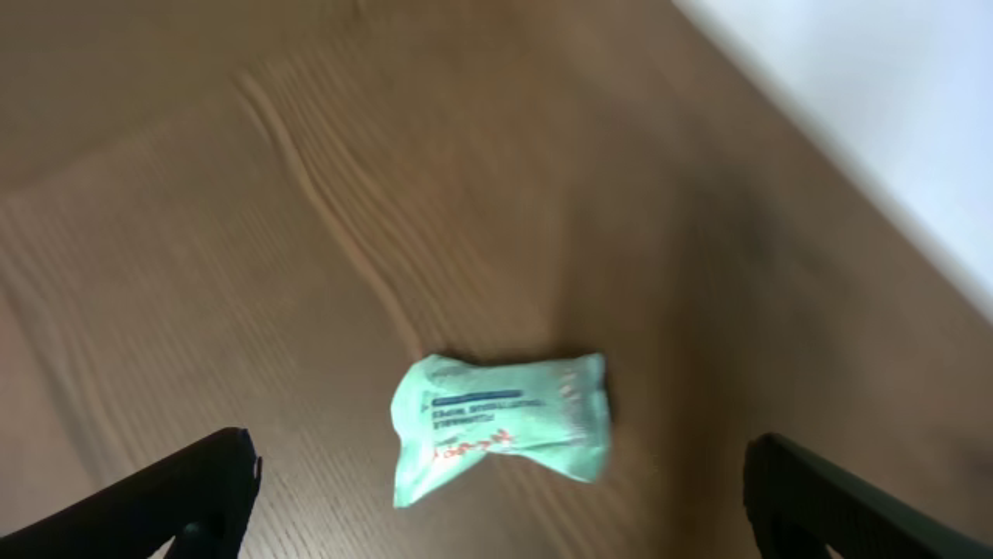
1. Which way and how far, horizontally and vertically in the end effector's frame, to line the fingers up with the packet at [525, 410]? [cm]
1.3 cm to the right / 10.8 cm down
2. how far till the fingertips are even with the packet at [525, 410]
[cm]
14.0 cm
